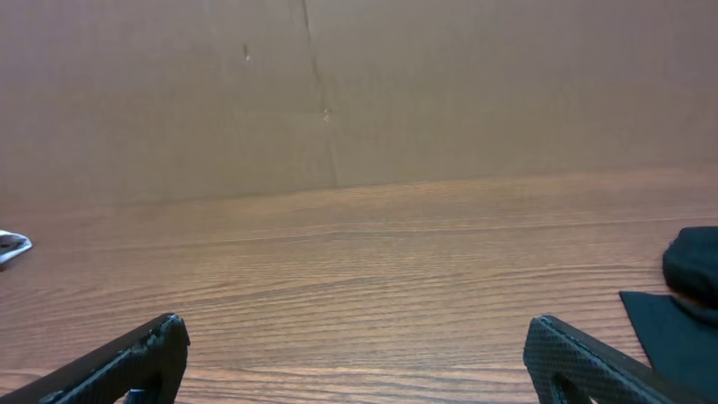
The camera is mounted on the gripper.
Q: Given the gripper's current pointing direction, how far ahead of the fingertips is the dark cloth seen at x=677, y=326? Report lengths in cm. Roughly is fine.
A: Ignoring sideways offset, the dark cloth seen at x=677, y=326 is ahead of the fingertips along the tool axis by 16cm.
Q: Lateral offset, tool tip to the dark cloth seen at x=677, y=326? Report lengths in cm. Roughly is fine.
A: The left-right offset of the dark cloth seen at x=677, y=326 with respect to the end effector is 26cm to the right.
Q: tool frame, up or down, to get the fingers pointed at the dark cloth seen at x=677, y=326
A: For pointing at the dark cloth seen at x=677, y=326, the required vertical shift in gripper coordinates is down.
